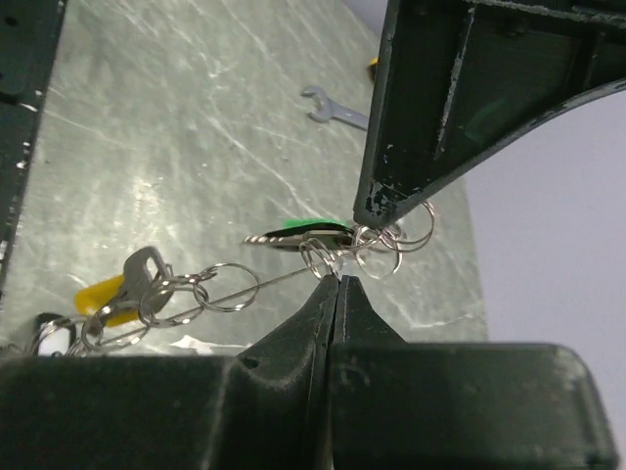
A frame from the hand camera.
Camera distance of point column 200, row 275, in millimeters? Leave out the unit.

318

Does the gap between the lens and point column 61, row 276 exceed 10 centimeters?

Yep

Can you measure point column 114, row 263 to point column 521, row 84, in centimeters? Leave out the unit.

27.1

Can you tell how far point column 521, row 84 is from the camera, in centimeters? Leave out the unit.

12.8

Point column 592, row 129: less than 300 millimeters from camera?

Nope

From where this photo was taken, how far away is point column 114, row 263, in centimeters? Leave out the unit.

30.0

